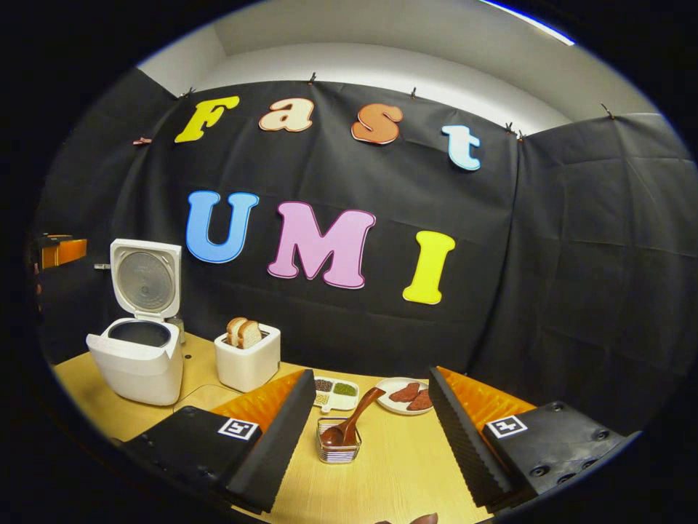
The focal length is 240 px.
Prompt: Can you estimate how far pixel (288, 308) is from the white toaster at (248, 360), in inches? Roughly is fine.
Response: 14 in

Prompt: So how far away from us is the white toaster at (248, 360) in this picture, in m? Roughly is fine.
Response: 0.50 m

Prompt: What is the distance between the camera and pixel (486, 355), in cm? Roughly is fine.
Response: 81 cm

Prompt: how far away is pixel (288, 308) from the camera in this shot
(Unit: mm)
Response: 839 mm

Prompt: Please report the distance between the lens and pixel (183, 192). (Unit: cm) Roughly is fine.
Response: 76 cm

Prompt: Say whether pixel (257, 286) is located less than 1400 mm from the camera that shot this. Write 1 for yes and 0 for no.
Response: 1

